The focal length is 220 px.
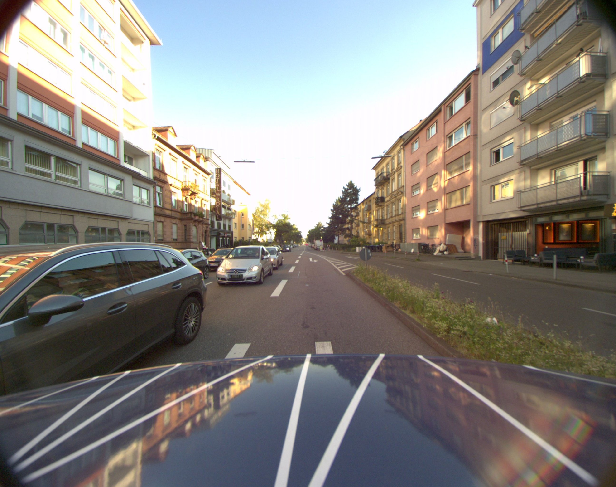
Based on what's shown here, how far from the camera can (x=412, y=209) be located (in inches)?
1150

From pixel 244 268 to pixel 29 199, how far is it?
13725 millimetres

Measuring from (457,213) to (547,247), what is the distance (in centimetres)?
722

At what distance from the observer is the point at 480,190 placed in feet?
57.8

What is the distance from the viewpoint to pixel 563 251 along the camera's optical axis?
41.2ft

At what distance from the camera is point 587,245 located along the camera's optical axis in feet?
44.9

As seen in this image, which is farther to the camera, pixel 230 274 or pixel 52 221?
pixel 52 221

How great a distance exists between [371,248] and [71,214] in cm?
3371

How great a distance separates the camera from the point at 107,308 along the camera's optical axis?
222 centimetres

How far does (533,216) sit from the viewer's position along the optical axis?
1346cm

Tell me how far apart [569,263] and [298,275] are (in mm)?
14235

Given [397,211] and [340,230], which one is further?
[340,230]

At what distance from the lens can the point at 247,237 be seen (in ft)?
165

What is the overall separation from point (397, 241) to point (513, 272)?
21.9m

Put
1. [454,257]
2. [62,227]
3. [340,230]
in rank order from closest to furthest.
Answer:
[62,227], [454,257], [340,230]

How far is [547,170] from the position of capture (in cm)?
1309

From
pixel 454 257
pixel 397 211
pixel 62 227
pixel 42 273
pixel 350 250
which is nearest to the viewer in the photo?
pixel 42 273

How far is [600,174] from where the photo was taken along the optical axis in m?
10.7

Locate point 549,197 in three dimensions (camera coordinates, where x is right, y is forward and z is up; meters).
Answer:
(13.03, 11.71, 2.65)

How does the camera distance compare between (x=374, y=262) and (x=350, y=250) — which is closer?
(x=374, y=262)

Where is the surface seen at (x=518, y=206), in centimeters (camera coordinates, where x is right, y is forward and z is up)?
(1386, 1431, 257)

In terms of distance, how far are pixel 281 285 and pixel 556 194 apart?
15021mm

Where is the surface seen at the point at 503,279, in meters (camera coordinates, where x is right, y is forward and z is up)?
(9.35, 10.39, -1.60)
